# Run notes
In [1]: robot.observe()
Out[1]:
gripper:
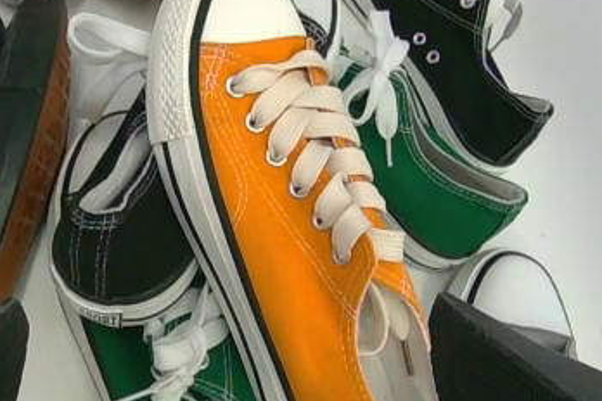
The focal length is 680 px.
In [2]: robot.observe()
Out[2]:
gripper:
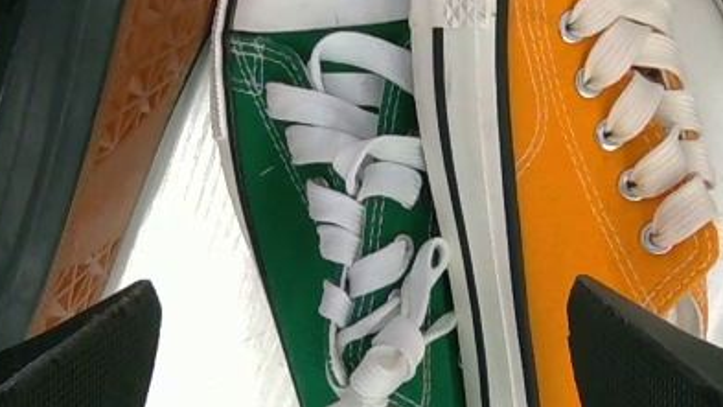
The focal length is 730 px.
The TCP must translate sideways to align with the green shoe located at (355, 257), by 0.1 cm left.
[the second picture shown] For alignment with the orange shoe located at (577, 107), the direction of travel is right.
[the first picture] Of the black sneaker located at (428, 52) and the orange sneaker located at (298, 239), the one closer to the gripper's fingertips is the orange sneaker.
